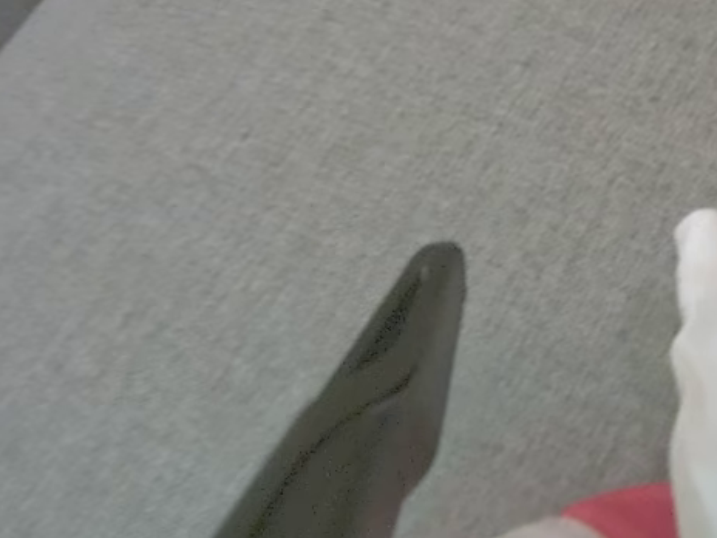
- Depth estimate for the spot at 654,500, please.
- 11.9 cm.
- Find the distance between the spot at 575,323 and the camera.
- 14.3 cm.
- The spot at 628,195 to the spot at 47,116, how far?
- 15.7 cm.
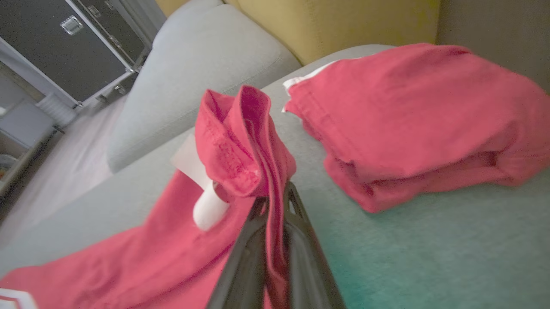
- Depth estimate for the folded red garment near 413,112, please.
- 14.8 cm.
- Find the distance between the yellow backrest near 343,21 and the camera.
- 39.2 cm.
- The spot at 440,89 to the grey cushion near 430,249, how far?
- 11.6 cm.
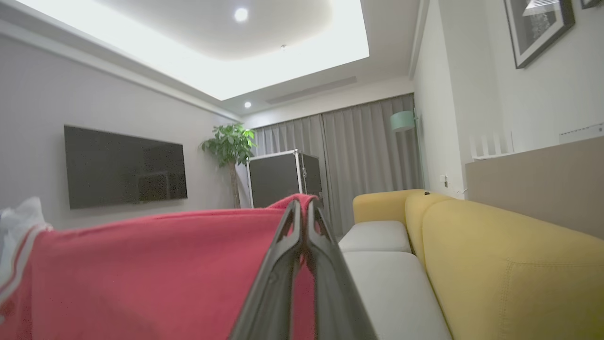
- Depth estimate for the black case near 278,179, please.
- 285.9 cm.
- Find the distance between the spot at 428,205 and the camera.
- 150.9 cm.
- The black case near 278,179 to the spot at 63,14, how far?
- 242.1 cm.
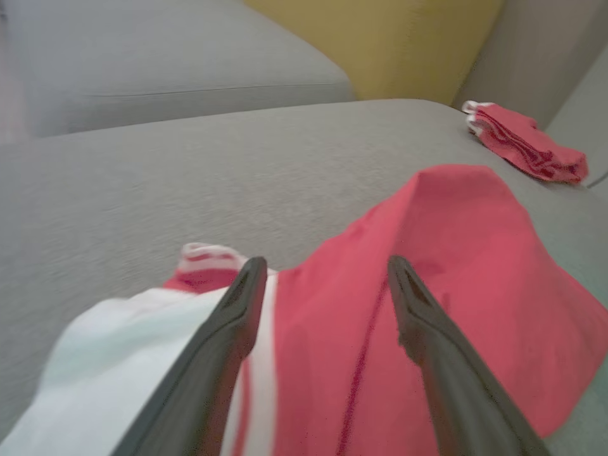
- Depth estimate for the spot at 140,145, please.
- 27.3 cm.
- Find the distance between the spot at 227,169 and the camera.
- 25.9 cm.
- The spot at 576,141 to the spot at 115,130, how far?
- 110.1 cm.
